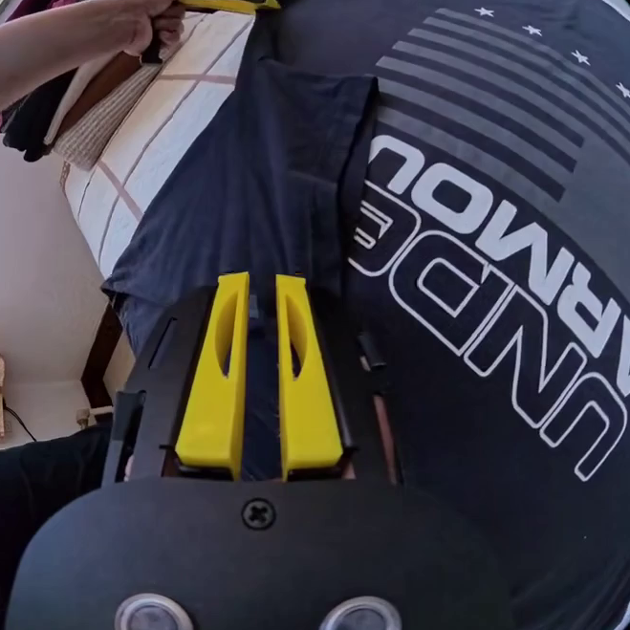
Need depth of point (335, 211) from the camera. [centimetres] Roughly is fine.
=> 15 cm.
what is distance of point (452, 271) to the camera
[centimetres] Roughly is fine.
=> 13 cm.
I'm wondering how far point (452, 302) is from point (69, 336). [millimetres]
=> 1572 mm.
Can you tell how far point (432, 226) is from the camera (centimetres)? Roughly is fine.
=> 14 cm.
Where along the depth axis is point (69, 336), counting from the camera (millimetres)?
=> 985 mm.
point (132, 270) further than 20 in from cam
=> Nope.
